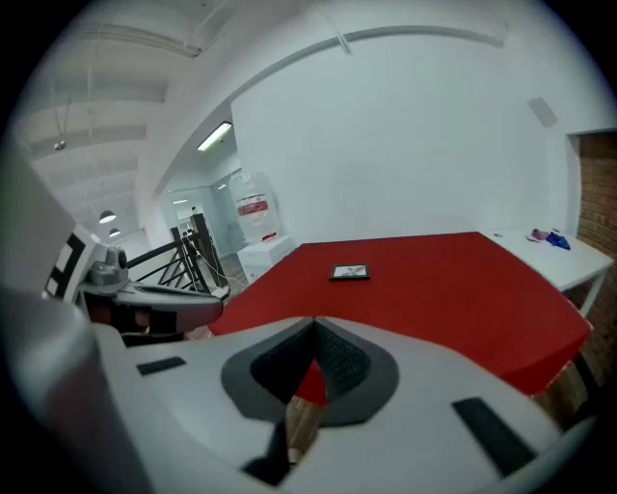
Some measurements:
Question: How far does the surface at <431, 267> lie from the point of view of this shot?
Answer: 46.6 centimetres

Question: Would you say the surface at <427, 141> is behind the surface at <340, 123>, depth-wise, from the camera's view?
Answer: no

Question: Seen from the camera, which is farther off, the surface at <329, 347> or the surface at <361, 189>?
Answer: the surface at <361, 189>

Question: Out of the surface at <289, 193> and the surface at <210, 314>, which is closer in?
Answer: the surface at <210, 314>

